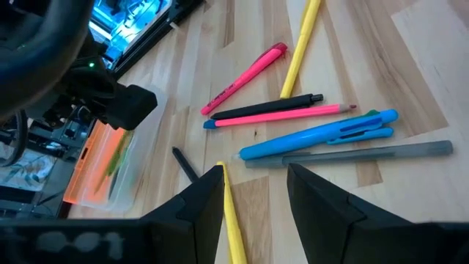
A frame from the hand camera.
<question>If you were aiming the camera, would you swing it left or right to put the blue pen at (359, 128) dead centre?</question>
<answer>right</answer>
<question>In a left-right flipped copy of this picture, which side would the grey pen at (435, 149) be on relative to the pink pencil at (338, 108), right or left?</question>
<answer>left</answer>
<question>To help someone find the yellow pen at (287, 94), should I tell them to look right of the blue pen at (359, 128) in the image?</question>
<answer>no</answer>
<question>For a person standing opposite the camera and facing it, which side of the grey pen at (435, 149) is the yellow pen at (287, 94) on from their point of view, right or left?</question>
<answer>right</answer>
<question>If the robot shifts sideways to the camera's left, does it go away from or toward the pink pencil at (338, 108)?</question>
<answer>away from</answer>
